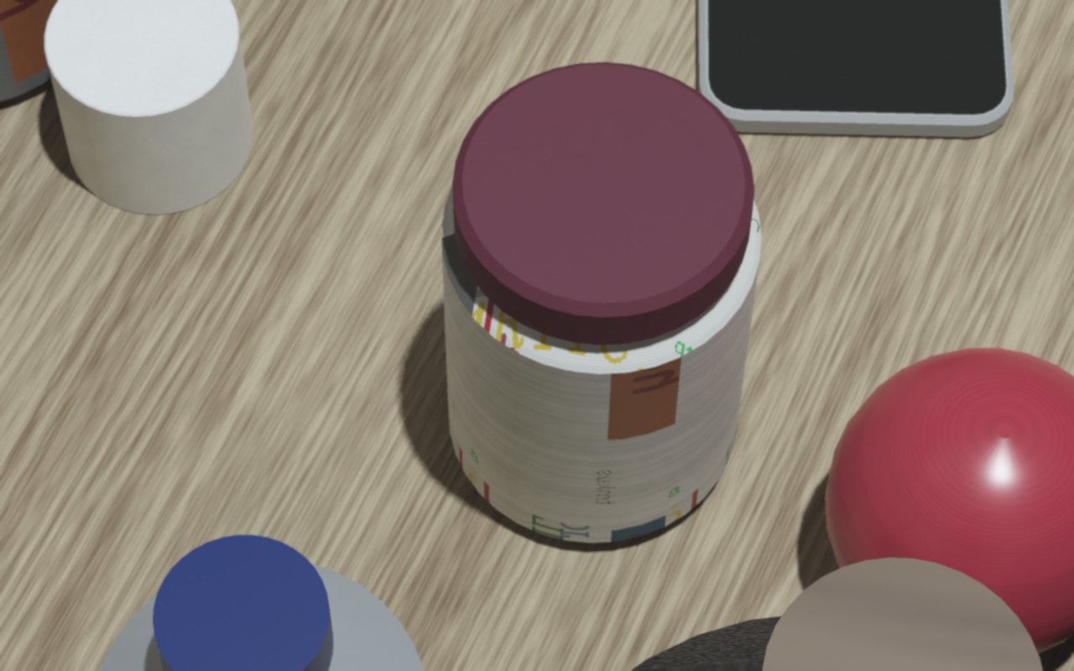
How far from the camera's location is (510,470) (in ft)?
2.119

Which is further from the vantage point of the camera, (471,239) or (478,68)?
(478,68)

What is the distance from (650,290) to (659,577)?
10.4cm

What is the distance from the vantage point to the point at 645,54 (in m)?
0.736

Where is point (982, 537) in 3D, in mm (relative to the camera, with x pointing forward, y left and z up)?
(605, -90, -41)

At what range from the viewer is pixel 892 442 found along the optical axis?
61.7 centimetres

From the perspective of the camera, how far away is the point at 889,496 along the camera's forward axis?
614mm

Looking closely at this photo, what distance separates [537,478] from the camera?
2.106 feet

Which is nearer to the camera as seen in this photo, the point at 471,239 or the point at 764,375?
the point at 471,239

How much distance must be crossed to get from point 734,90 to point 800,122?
18 mm

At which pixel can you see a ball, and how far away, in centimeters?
(967, 479), 60.6 centimeters

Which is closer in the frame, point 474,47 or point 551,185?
point 551,185

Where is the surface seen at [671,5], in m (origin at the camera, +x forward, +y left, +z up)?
(0.743, -0.033, 0.082)

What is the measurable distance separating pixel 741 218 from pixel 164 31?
0.164 meters

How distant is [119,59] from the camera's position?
26.87 inches

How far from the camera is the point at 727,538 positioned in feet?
2.201

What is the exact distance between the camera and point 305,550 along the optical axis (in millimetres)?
669

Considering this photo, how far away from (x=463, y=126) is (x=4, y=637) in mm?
167
